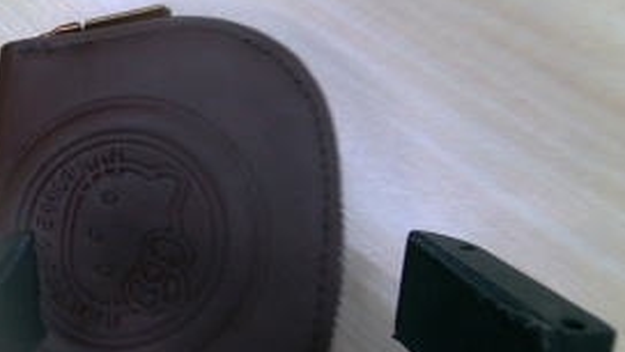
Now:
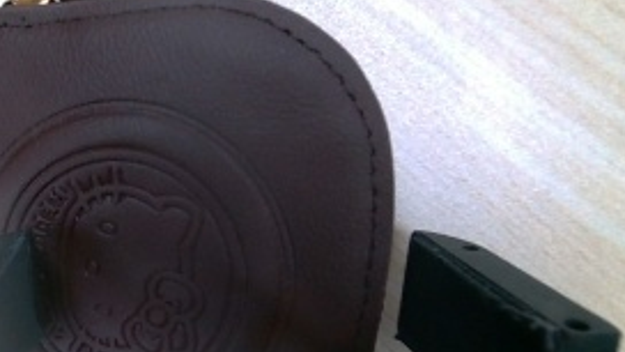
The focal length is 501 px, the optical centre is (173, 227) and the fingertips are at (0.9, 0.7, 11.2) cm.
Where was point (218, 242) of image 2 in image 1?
[202, 204]
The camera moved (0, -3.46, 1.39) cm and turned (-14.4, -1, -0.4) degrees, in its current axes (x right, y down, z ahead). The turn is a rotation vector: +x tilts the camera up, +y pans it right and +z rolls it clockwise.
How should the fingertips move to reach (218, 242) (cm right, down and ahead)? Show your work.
Same point in image 1: (202, 204)
Lens distortion: small
Corrected for the turn = (202, 204) rotated by (14.4, 1, 0.4) degrees = (213, 74)
Shift in y = 74 − 242 = -168 px
Pixels from centre = 74 − 227 = -153 px
Depth = (focal length × move down − pixels from centre × move ahead) / shift = (501 × (-3.46) − (-153) × 1.39) / (-168) = (-1733.46 − (-212.67)) / (-168) = -1520.79 / (-168) = 9.1 cm
Right of the camera = (x − centre x) × depth / focal length = (218 − 173) × 9.1 / 501 = 0.8 cm
Down from the camera = (y − centre y) × depth / focal length = (242 − 227) × 9.1 / 501 = 0.3 cm
Offset = (right, down, depth) − fingertips = (0.8, 0.3, 9.1) − (0.9, 0.7, 11.2) = (-0.1, -0.4, -2.1) cm
Is that point where the fingertips would close? maybe
